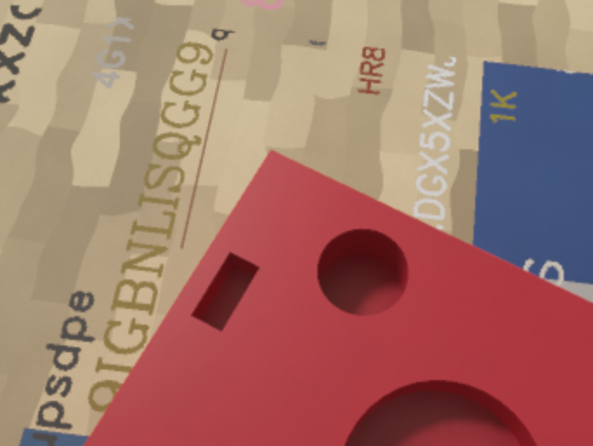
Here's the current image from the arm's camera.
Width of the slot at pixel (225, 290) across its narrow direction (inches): 0.4
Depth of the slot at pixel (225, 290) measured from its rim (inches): 0.4
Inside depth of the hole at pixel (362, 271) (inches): 0.7
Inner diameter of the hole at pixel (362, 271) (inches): 1.0
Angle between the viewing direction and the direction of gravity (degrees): 23
